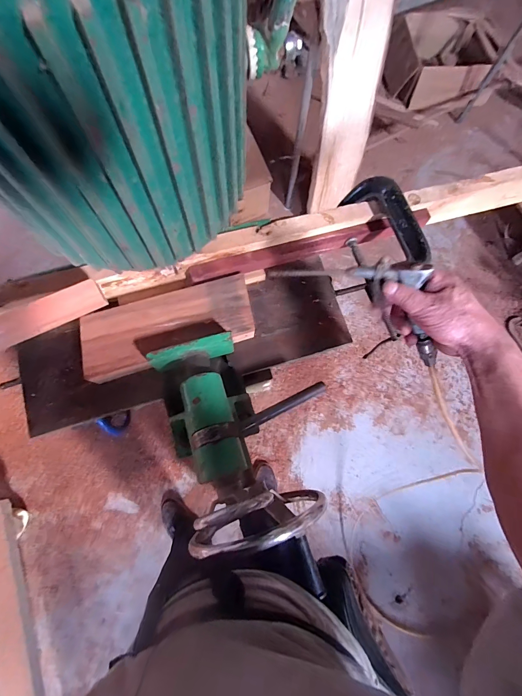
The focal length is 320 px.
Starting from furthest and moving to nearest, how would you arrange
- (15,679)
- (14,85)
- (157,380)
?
(15,679) > (157,380) > (14,85)

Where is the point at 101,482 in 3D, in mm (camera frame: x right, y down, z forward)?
(-620, 523, 1227)

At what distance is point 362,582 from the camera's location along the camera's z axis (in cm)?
117.9

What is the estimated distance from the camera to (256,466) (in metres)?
1.280

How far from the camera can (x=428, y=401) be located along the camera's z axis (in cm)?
131.8

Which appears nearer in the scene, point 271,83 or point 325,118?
point 325,118

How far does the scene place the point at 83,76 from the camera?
131mm

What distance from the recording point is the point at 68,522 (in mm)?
1178

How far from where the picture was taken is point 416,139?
164.6 centimetres

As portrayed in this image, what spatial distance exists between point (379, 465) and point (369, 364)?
437 mm

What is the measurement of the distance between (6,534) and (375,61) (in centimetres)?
193.5

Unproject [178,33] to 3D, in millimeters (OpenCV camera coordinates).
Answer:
(-36, -139, 140)

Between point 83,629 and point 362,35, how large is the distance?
2102 millimetres

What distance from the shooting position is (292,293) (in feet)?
1.837

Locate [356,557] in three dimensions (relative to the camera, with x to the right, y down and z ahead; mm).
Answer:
(364, 797, 1201)

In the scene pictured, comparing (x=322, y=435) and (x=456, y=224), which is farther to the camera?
(x=456, y=224)

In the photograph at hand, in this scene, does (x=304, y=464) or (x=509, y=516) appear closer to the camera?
(x=509, y=516)

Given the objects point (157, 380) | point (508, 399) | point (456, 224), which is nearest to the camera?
point (508, 399)

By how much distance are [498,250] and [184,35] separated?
6.005 ft

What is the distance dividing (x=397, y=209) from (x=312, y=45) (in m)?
0.847

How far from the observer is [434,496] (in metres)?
1.307

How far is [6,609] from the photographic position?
3.466ft

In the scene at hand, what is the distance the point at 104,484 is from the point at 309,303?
44.90 inches
